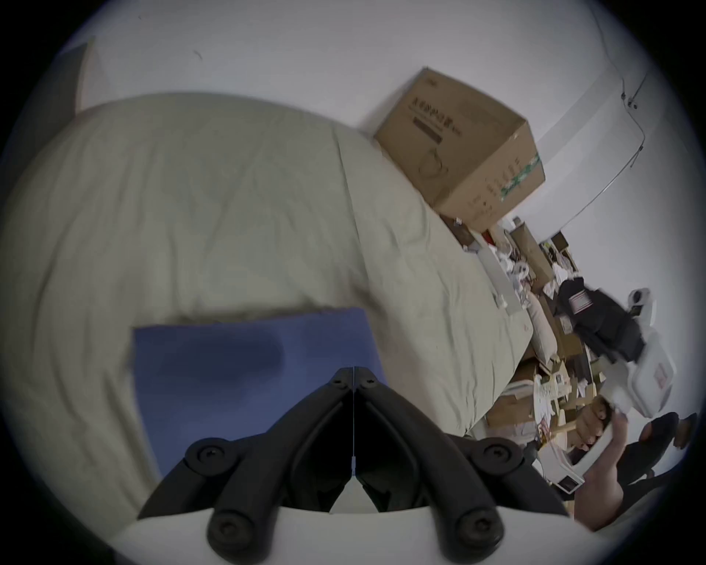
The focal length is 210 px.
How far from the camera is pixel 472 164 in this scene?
56.0cm

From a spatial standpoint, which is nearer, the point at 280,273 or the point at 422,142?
the point at 280,273

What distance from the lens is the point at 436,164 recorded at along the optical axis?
67.1cm

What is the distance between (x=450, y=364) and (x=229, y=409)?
0.334 m

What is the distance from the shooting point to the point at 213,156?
28.4 cm

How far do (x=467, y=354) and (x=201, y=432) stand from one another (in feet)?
1.434

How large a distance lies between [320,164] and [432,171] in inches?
18.57

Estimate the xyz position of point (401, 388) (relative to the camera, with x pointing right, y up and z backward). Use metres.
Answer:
(0.064, -0.139, -0.250)

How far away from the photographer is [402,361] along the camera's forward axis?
273 millimetres

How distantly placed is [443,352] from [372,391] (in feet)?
0.980

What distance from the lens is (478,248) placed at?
30.13 inches

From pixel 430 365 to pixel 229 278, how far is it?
30.5 centimetres

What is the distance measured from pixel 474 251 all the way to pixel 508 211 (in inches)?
17.75

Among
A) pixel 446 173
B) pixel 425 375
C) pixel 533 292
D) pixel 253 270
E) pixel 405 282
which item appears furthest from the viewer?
pixel 533 292

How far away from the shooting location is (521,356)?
528 millimetres

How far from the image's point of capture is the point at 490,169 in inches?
21.80

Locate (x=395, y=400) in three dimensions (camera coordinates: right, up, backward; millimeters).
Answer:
(16, -46, -73)

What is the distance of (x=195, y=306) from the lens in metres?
0.171

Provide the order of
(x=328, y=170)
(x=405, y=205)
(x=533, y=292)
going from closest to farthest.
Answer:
(x=328, y=170) → (x=405, y=205) → (x=533, y=292)

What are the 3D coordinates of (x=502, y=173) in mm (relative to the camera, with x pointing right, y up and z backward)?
(557, 412, -578)

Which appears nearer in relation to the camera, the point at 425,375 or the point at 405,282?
the point at 425,375

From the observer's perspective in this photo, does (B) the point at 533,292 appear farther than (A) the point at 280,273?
Yes

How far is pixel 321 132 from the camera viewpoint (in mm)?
599
